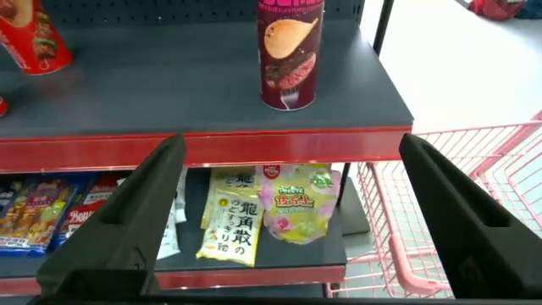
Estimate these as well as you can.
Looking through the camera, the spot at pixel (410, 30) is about 2506 mm away.
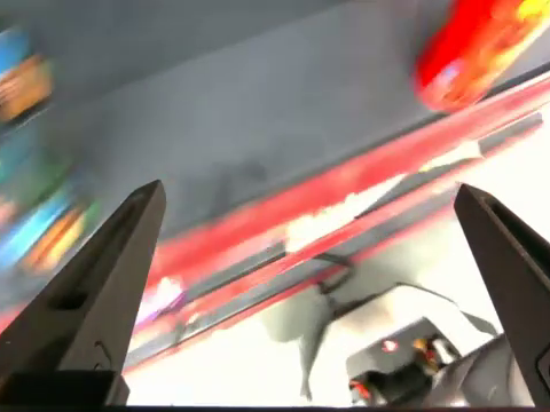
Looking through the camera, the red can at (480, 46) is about 256 mm away.
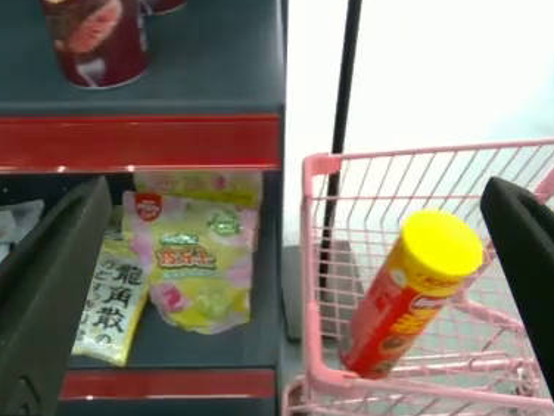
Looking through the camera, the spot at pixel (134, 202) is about 603 mm away.
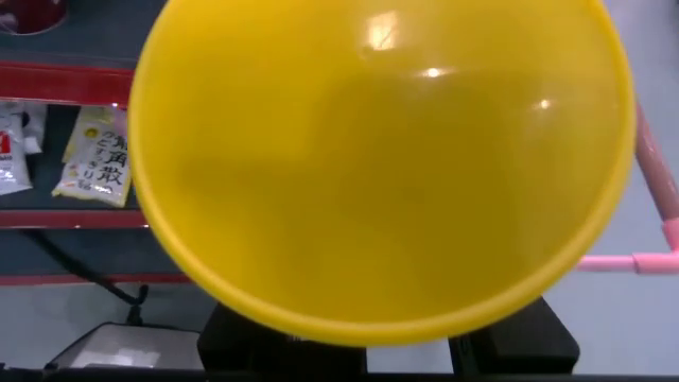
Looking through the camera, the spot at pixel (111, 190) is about 695 mm away.
